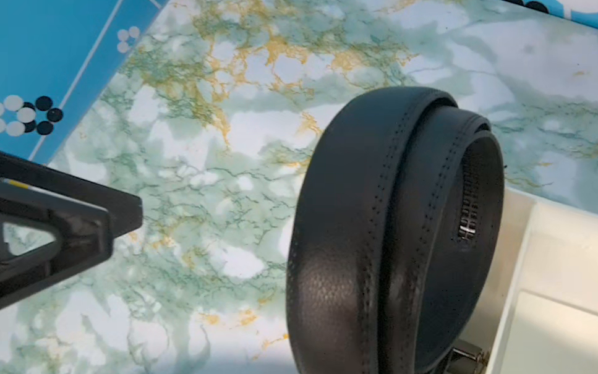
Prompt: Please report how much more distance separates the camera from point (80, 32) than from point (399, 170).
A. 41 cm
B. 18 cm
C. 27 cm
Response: A

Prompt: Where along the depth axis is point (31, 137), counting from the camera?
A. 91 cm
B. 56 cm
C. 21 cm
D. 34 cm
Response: B

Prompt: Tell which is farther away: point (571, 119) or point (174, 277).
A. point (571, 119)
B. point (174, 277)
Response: B

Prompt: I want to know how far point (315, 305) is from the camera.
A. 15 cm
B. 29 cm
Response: A

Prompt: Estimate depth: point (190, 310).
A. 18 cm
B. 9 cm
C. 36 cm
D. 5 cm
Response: C

